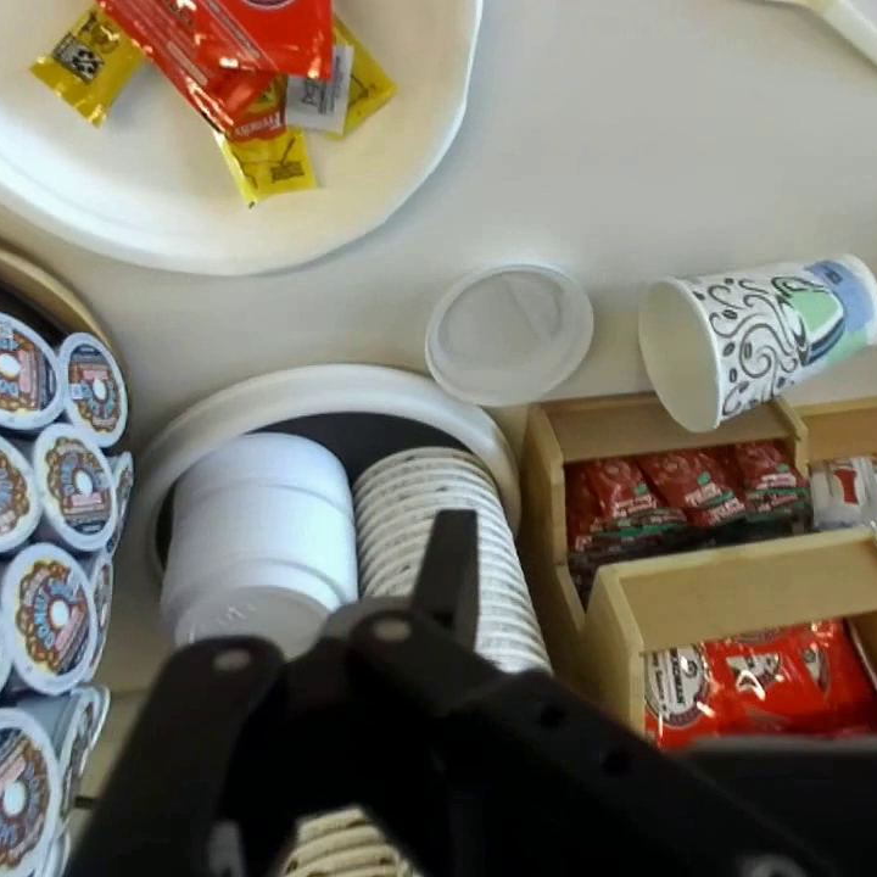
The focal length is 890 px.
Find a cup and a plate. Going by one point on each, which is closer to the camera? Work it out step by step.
Cup: at (743, 330), depth: about 46.3 cm
Plate: at (121, 184), depth: about 37.8 cm
Comparison: 37.8 < 46.3
Closer: plate
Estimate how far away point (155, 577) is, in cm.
51.6
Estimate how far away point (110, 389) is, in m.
0.398
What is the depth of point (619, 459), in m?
0.525
